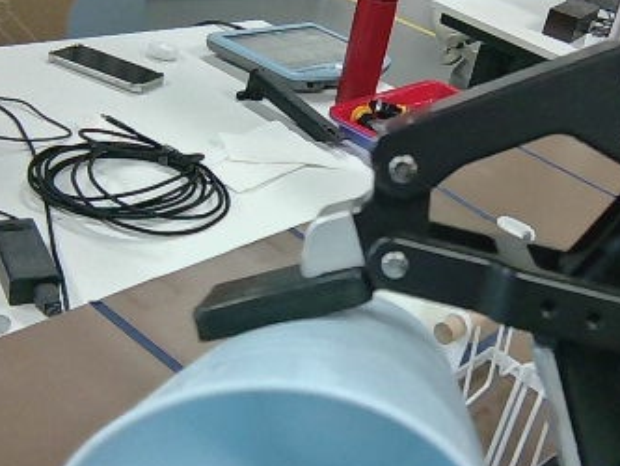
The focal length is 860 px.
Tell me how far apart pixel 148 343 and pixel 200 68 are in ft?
2.704

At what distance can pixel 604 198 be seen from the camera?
1.132m

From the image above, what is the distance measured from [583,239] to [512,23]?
6.971 ft

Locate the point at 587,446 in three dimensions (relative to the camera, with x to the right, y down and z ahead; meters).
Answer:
(0.058, 0.044, 0.178)

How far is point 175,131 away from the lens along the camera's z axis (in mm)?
1218

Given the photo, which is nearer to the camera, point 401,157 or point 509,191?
point 401,157

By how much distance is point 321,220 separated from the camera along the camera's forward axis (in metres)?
0.179

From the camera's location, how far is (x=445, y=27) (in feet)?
7.668

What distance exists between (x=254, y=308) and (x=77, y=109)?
1105 mm

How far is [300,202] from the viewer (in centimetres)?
111.8

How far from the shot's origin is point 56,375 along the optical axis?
2.163 ft

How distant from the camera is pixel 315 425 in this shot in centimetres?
17.8

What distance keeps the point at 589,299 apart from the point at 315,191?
995 mm

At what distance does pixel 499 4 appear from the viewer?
231.1cm

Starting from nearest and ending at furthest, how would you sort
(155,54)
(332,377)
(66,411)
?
(332,377) → (66,411) → (155,54)

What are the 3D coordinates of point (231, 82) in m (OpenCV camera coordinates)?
(-0.127, -0.245, 1.416)

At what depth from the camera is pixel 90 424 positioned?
0.624 m

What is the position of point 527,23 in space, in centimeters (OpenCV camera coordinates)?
(56.9, -54.9, 220.4)

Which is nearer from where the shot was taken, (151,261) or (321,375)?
(321,375)

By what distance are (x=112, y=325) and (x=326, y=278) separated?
1.870 ft

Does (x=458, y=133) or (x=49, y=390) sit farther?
(x=49, y=390)

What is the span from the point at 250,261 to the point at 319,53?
785 mm

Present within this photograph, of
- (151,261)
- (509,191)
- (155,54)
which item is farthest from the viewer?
(155,54)
